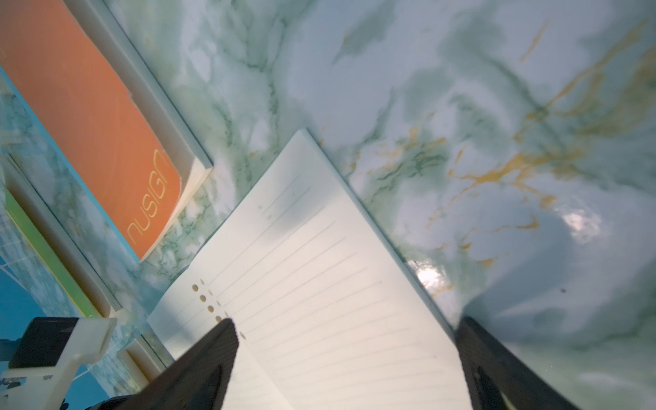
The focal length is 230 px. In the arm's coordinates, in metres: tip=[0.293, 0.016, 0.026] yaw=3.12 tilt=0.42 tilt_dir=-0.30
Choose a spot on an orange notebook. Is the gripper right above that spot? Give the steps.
Orange notebook: at (67, 83)
Spot straight below the gripper: (354, 298)
Offset right in the picture ≈ -0.200 m
Offset up in the picture ≈ 0.095 m
Picture right, in the arm's axes = (cos(yaw), sin(yaw)) = (cos(3.12), sin(3.12)) = (-1.000, 0.022)
Picture up, in the arm's axes = (-sin(yaw), cos(yaw)) = (-0.022, -1.000)
Move = offset right · picture right + offset up · picture up = -0.200 · (-1.000, 0.022) + 0.095 · (-0.022, -1.000) = (0.198, -0.099) m
Goal = tip + move = (0.293, 0.016) + (0.198, -0.099) = (0.491, -0.083) m
Length of the move = √(0.198² + (-0.099)²) = 0.221 m
Lined up (within 0.02 m)? 0.221 ≥ 0.02, so no
